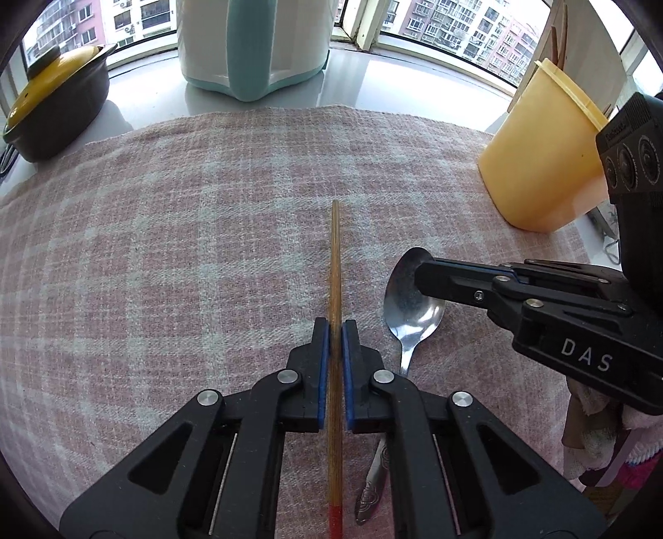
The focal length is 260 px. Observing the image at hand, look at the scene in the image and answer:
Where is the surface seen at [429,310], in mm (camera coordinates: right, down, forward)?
(55, 28, 138)

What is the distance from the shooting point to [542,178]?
0.144 meters

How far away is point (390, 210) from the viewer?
0.562 ft

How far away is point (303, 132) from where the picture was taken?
187mm

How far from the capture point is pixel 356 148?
0.190m

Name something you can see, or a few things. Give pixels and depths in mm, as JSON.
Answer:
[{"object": "yellow cup", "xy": [539, 158], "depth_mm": 140}, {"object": "chopstick", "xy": [335, 265], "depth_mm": 141}, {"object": "spoon", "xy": [410, 307], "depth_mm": 138}, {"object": "pink plaid cloth", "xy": [166, 249], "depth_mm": 128}]

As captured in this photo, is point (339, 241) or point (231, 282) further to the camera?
point (339, 241)

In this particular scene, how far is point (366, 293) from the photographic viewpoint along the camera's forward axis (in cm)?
14.3

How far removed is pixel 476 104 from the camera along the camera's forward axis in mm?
321

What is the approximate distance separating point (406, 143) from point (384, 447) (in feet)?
0.765

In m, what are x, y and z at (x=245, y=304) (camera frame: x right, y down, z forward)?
(-0.046, 0.022, 0.127)

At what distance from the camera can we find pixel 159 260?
0.409 ft

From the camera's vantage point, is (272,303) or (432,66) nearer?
(272,303)

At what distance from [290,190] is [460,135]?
0.217 meters

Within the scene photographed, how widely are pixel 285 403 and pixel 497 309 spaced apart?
9.0 cm

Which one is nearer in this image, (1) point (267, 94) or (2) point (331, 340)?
(2) point (331, 340)

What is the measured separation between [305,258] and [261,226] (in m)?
0.033

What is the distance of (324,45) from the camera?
0.196m
